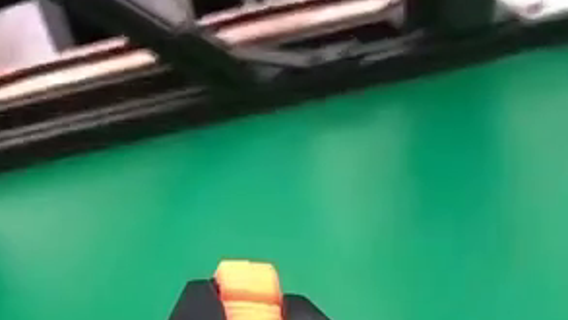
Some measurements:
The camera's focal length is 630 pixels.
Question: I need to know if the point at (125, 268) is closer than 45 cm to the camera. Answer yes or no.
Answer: yes

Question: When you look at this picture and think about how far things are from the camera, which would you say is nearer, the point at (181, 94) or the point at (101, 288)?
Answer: the point at (101, 288)

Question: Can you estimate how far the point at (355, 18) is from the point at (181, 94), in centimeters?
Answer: ~12.4 cm

